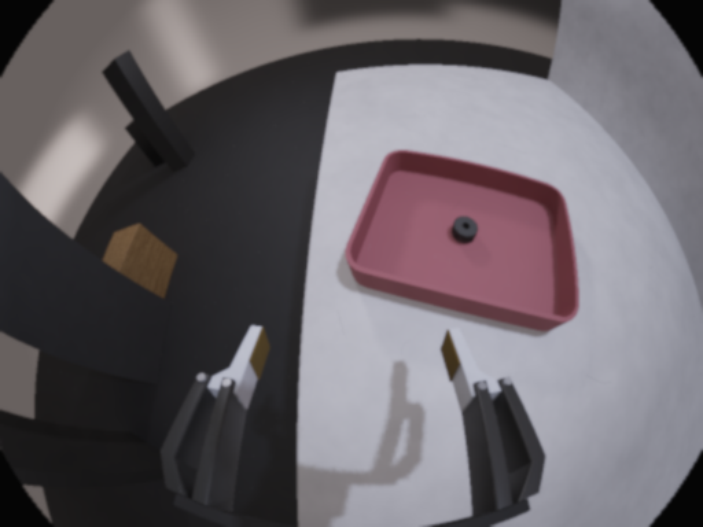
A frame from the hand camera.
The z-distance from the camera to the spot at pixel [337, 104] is 43.3 cm.
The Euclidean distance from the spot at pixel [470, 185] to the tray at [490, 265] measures 11.2 cm.
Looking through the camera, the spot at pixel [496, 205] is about 25.4 cm away.
